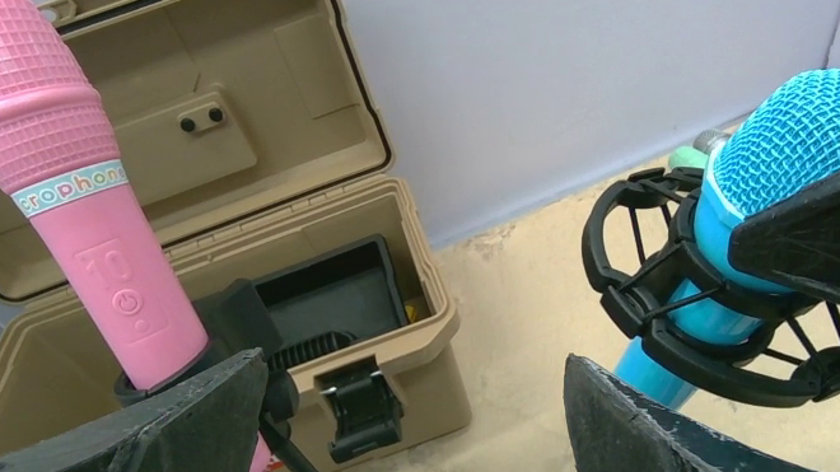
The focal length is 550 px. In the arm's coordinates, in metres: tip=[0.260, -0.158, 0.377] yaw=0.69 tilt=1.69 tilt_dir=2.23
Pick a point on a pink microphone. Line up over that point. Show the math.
Pink microphone: at (14, 92)
Going straight down, the gripper lands: below the picture
Gap right in the picture: about -0.114 m
Gap up in the picture: about 0.075 m
Picture right, in the arm's axes = (cos(yaw), sin(yaw)) = (cos(0.69), sin(0.69)) = (0.771, 0.637)
Picture up, in the arm's axes = (-sin(yaw), cos(yaw)) = (-0.637, 0.771)
Move = gap right * picture right + gap up * picture up = -0.114 * (0.771, 0.637) + 0.075 * (-0.637, 0.771) = (-0.136, -0.015) m
New position = tip + move = (0.260, -0.158) + (-0.136, -0.015) = (0.124, -0.173) m
Length of the move = sqrt((-0.136)^2 + (-0.015)^2) = 0.137 m
Lined up before moving (within 0.02 m)? 0.137 >= 0.02, so no
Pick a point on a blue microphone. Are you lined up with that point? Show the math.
Blue microphone: at (839, 113)
Going straight down, the gripper lands: below the picture
Gap right in the picture: about 0.118 m
Gap up in the picture: about 0.033 m
Picture right, in the arm's axes = (cos(yaw), sin(yaw)) = (cos(0.69), sin(0.69)) = (0.771, 0.637)
Picture up, in the arm's axes = (-sin(yaw), cos(yaw)) = (-0.637, 0.771)
Move = gap right * picture right + gap up * picture up = 0.118 * (0.771, 0.637) + 0.033 * (-0.637, 0.771) = (0.070, 0.101) m
New position = tip + move = (0.260, -0.158) + (0.070, 0.101) = (0.330, -0.057) m
Length of the move = sqrt(0.070^2 + 0.101^2) = 0.123 m
Lined up (within 0.02 m)? 0.123 >= 0.02, so no
